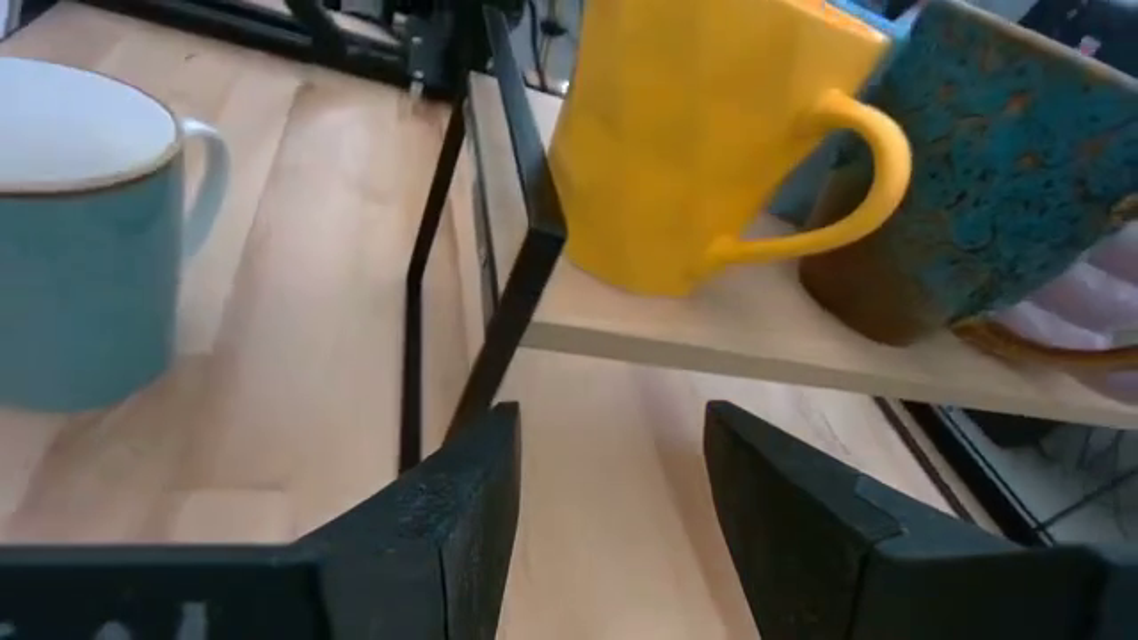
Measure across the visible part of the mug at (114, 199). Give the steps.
True size ≈ 13.9 cm
Edge pixels: (114, 80), (114, 400)
Apparent size = 400 - 80 = 320 px
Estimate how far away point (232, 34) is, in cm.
54.8
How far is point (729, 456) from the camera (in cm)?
9.3
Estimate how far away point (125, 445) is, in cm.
25.0
